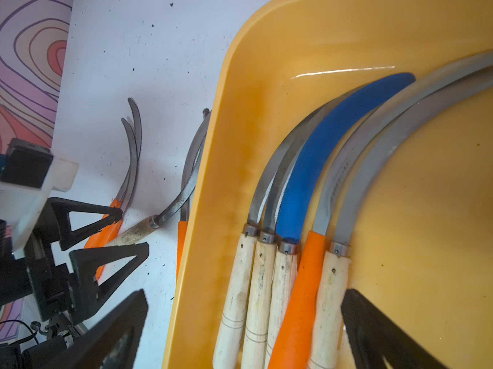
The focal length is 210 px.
the yellow tray located at column 440, row 224 lateral offset from jaws: right: 14.0 centimetres
the blue blade located at column 328, row 153 alignment move from the gripper's centerline: right: 7.2 centimetres, then up: 2.8 centimetres
the yellow tray located at column 440, row 224 distance from lens: 15.0 centimetres
TCP to the blue blade located at column 328, row 153 along tool axis: 11.6 centimetres
